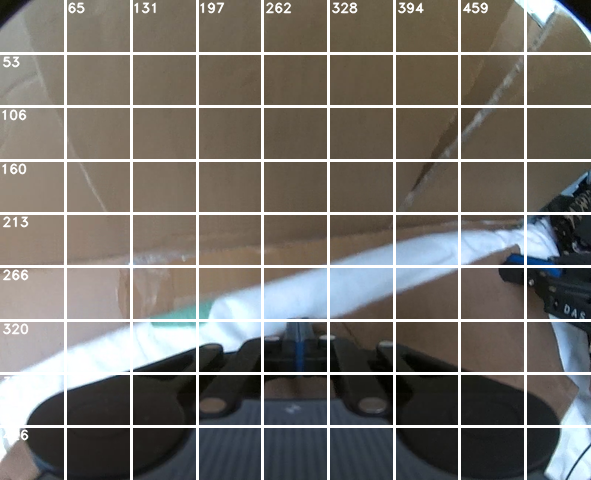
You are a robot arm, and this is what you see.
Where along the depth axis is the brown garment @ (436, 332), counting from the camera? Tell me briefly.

Around 163 mm.

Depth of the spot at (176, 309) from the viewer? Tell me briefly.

166 mm, roughly.

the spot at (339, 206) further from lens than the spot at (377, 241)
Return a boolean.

false

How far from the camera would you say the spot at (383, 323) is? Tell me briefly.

Depth: 164 mm.

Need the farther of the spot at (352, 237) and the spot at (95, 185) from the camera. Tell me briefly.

The spot at (352, 237) is further.

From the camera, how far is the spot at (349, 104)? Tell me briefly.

Maybe 96 mm.

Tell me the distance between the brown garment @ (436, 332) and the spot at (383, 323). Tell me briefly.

That's roughly 41 mm.

